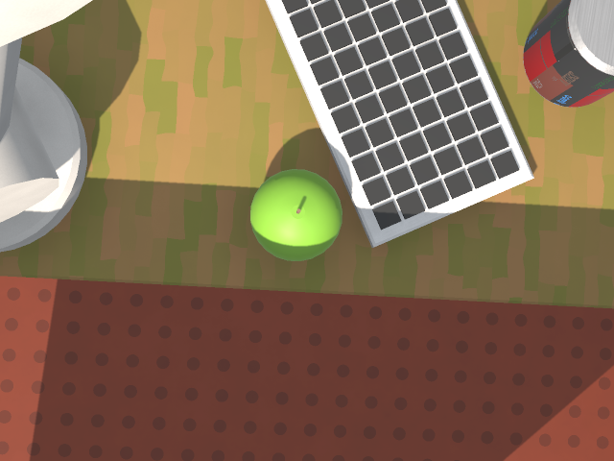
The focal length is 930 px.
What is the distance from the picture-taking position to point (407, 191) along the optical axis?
26.49 inches

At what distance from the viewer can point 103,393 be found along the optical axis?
4.774 feet

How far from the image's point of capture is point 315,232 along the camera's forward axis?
0.626 meters

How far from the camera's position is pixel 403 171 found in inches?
26.40

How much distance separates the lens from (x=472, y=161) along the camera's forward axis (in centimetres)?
67.4

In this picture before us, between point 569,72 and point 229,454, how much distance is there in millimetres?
999

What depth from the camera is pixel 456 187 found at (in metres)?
0.672

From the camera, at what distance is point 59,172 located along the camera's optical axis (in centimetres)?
63.9

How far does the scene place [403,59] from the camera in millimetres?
676

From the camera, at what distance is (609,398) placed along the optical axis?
1.498 metres

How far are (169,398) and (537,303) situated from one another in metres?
0.889

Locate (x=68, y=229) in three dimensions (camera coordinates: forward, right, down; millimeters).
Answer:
(672, -172, -1)

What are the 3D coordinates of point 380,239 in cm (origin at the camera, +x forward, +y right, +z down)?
(67.0, 5.3, 0.7)

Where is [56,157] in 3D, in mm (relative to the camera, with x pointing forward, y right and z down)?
(640, -172, -50)

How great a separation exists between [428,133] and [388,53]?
66 millimetres

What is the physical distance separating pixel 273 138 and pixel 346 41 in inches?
3.47
